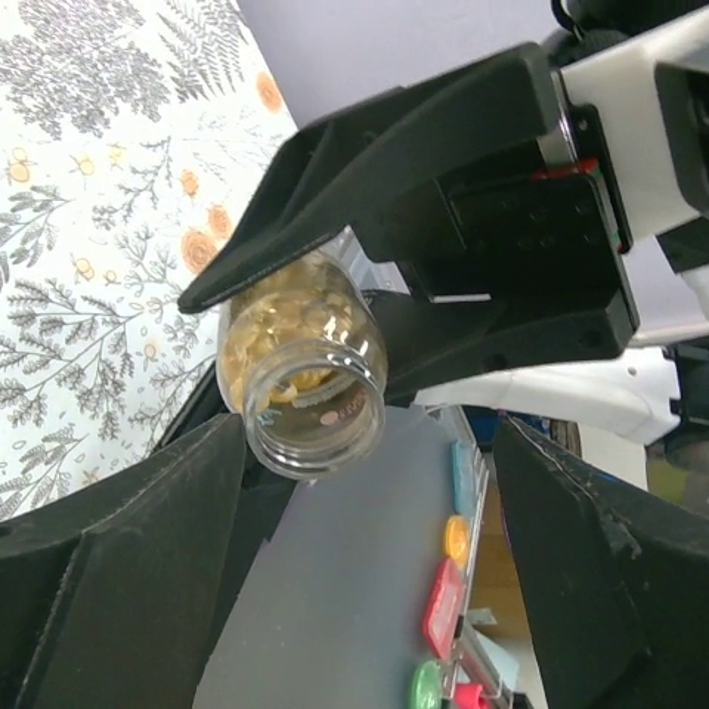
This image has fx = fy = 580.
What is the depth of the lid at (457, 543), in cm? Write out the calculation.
True span ≈ 6.6 cm
Edge pixels: (457, 516), (457, 564)
Span in pixels = 564 - 516 = 48 px
Distance = focal length * true span / span in pixels = 580 * 6.6 / 48 = 79.8 cm
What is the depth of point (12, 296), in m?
0.310
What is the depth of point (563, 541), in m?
0.095
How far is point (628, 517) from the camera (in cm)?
8.2
